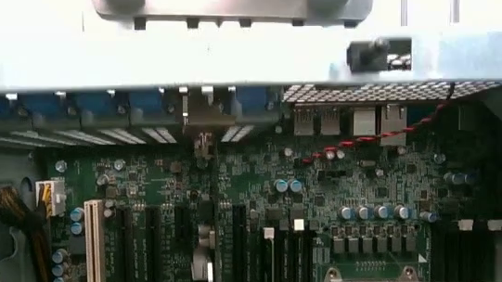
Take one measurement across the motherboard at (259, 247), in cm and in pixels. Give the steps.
Real size: about 32.0 cm
Edge pixels: (52, 250), (493, 245)
Apparent size = sqrt((493 - 52)^2 + (250 - 245)^2) = 441 px
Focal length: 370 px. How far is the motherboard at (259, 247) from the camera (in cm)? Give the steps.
Distance = focal length * real size / apparent size = 370 * 32.0 / 441 = 26.8 cm
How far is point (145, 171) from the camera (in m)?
0.26
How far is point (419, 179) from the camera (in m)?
0.26
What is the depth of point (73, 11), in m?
0.27
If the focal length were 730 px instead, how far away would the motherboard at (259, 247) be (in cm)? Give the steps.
Distance = focal length * real size / apparent size = 730 * 32.0 / 441 = 53.0 cm
